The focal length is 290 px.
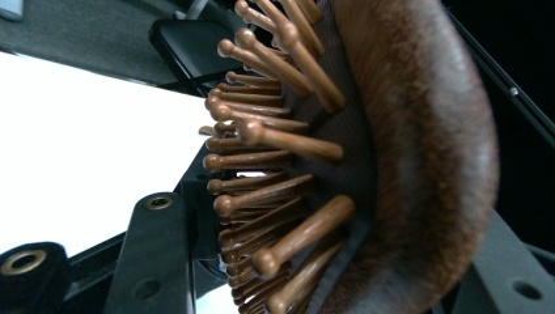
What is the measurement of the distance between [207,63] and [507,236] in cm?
94.3

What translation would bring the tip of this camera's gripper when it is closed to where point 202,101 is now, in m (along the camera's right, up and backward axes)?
(-0.141, 0.099, -0.384)

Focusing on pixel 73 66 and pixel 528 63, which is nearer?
pixel 528 63

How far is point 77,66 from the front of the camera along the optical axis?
3.630 feet

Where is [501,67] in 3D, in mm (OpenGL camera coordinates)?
(720, 288, -903)

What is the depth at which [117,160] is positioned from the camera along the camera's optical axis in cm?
31.4

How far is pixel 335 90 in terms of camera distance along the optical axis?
67 mm

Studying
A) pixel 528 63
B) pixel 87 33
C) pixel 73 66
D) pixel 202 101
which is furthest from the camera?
pixel 87 33

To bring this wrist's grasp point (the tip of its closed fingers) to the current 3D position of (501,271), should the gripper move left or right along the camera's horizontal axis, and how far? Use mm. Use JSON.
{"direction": "right", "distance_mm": 35}

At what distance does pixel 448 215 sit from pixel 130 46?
62.01 inches

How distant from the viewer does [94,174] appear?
0.952 feet

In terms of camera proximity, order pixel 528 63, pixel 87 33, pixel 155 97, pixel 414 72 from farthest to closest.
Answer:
pixel 87 33 → pixel 528 63 → pixel 155 97 → pixel 414 72

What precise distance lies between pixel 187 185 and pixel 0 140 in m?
0.274

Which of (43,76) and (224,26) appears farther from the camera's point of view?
(224,26)

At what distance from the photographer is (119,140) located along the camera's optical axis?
0.328 m

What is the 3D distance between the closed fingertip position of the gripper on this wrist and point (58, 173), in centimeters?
26.9

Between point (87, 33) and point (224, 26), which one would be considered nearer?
point (224, 26)

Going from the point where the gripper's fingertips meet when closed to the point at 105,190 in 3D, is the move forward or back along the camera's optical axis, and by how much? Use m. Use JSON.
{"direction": "forward", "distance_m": 0.178}

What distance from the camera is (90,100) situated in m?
0.353

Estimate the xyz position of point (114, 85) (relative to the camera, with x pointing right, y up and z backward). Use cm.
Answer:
(-22.4, 9.8, -38.8)

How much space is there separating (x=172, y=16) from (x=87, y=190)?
170.8 cm

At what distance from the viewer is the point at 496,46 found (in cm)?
92.6

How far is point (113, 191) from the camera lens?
29.3 cm

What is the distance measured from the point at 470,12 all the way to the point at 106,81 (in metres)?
1.187

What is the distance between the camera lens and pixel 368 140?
0.060m

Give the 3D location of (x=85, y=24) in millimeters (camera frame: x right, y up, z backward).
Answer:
(-835, 579, -1227)

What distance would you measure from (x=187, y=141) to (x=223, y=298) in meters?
0.208
